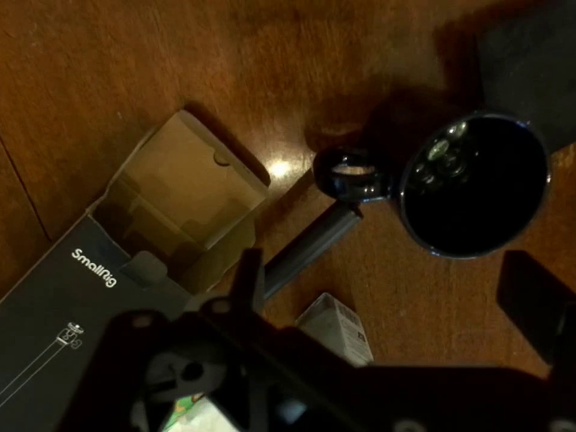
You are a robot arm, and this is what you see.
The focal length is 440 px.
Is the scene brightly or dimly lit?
Dimly lit
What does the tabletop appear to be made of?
Polished wood
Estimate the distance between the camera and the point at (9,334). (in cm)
About 27.4 cm.
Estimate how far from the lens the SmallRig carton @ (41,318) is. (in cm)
About 27.1 cm.
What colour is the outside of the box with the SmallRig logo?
The outside of the SmallRig box is black.
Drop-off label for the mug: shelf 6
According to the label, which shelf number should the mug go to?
The mug should go to shelf 6.
